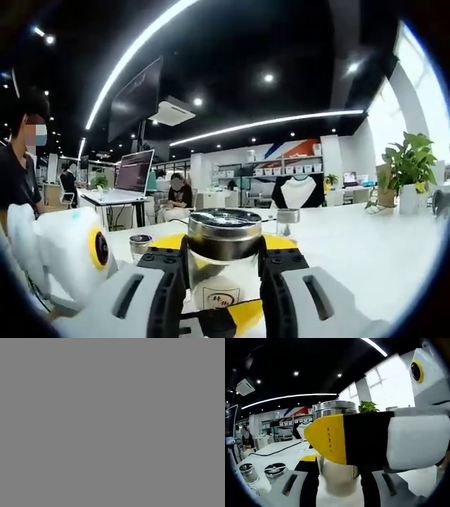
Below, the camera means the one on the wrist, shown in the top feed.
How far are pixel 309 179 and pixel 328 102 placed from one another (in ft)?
10.617

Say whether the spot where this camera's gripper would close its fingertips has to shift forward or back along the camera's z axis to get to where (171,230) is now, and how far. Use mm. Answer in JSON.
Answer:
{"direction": "forward", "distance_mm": 416}

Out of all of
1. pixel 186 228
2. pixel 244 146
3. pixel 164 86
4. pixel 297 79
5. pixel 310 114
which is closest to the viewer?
pixel 186 228

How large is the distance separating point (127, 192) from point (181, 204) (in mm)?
1556

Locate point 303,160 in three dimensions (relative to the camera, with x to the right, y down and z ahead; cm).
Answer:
(274.8, -30.0, 456.2)

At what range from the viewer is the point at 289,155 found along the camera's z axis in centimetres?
497.3

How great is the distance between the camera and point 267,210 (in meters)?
0.991

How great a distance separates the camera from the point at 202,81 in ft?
8.520

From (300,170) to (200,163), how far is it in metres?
3.700

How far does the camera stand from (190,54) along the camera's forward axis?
6.042 feet

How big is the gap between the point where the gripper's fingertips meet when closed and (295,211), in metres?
0.223

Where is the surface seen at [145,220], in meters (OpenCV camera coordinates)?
(-1.117, 0.747, 1.841)

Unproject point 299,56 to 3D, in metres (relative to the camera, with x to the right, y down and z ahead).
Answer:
(1.284, -1.911, 1.714)

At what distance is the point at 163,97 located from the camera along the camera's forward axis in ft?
8.621

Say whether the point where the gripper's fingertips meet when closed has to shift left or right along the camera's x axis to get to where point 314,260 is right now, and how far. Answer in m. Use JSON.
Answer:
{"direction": "right", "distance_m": 0.197}

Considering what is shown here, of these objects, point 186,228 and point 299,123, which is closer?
point 186,228

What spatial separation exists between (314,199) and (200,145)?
5321 mm

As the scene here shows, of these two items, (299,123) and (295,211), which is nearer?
(295,211)

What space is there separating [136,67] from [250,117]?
327.2cm

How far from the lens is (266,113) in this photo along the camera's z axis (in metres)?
3.812

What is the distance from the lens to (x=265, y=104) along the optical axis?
3389 mm

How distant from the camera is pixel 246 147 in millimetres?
5854

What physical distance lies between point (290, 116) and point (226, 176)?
330.0 cm

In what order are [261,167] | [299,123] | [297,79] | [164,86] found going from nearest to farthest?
[297,79] < [164,86] < [299,123] < [261,167]

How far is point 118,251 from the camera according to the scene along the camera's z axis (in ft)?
0.916

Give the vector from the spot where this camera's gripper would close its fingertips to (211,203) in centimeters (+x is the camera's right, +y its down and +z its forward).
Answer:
(-28.2, 77.9, 335.2)

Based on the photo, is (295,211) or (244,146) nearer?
(295,211)
